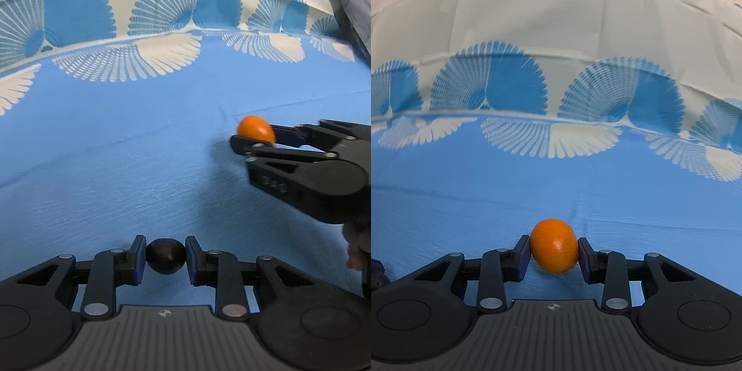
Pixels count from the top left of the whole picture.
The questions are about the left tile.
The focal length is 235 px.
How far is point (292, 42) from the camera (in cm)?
43.9
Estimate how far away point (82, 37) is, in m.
0.341
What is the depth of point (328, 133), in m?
0.157
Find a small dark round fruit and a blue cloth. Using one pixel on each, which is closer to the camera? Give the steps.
Small dark round fruit: pixel (166, 256), depth: about 13.2 cm
Blue cloth: pixel (110, 163), depth: about 22.5 cm
Comparison: 13.2 < 22.5
Closer: small dark round fruit
